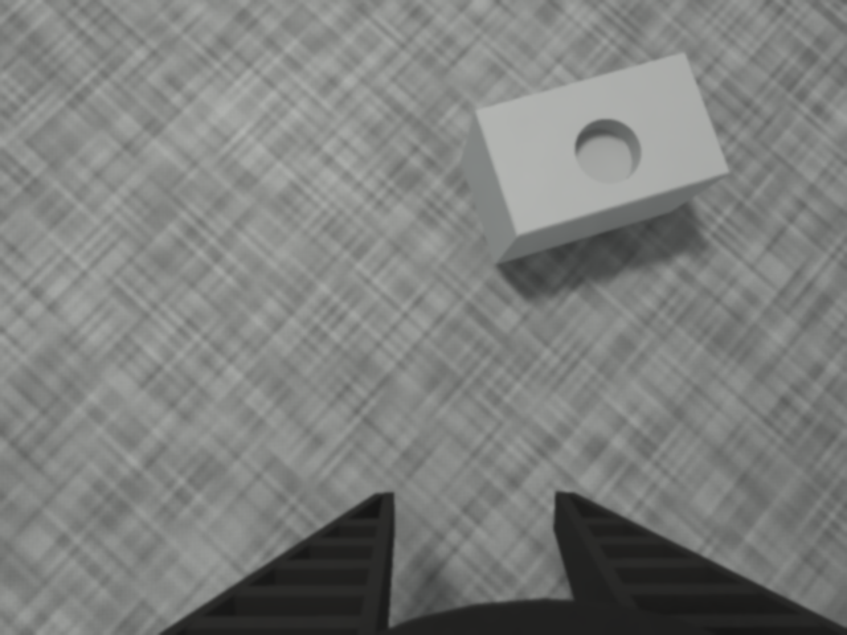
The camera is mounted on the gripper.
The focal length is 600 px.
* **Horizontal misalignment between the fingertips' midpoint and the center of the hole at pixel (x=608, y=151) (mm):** 98
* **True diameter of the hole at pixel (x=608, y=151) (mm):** 18
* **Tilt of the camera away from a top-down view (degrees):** 7
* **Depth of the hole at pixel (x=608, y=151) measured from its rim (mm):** 7
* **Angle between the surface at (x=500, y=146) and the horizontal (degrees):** 0
